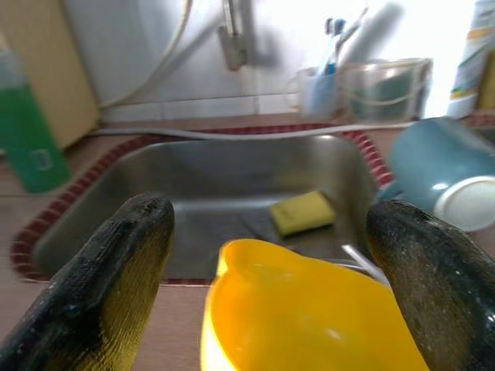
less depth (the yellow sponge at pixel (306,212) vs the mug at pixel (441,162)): The mug.
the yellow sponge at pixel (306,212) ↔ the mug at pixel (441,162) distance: 29 centimeters.
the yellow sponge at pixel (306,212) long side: 10 centimeters.
